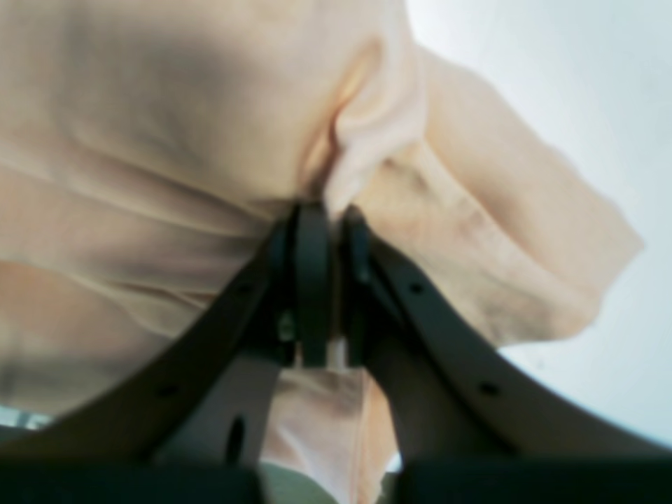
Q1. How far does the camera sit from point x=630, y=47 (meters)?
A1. 0.114

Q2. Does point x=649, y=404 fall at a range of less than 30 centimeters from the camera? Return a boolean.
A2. true

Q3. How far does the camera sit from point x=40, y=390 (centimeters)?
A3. 13.3

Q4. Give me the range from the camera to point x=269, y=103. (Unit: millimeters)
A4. 100

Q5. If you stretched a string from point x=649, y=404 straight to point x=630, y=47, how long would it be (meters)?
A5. 0.186

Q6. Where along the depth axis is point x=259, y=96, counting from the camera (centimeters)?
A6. 9.9

